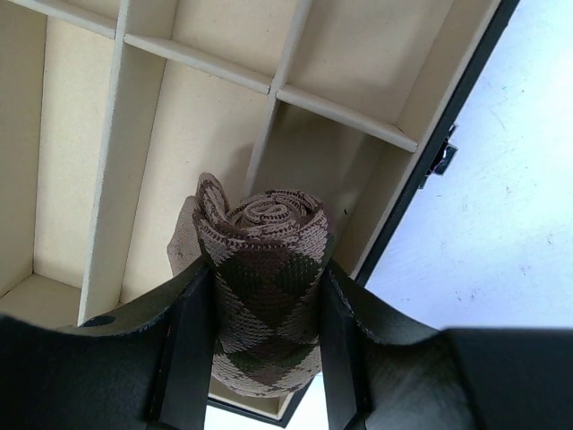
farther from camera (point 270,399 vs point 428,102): Point 270,399
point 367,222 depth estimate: 0.159 metres
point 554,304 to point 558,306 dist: 0.003 metres
